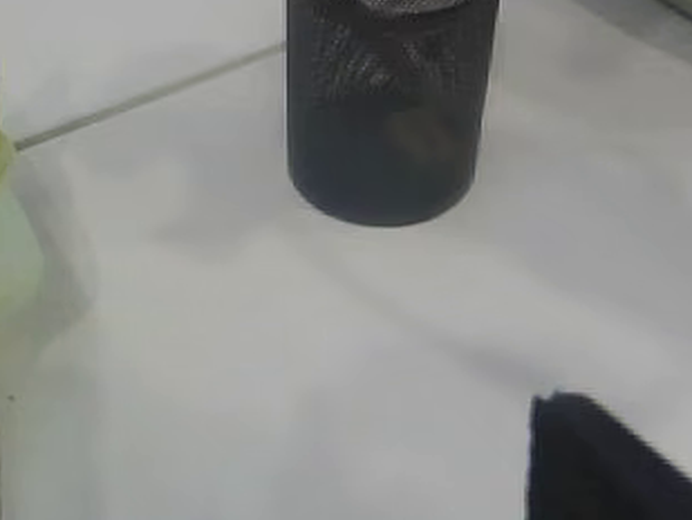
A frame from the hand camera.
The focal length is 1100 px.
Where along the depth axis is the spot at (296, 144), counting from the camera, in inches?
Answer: 17.5 in
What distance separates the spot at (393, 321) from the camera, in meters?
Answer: 0.414 m
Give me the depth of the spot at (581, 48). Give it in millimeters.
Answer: 533 mm
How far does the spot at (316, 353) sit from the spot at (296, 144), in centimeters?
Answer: 9.1 cm
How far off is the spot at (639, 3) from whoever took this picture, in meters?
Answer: 0.561 m
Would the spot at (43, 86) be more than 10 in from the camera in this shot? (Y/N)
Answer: Y
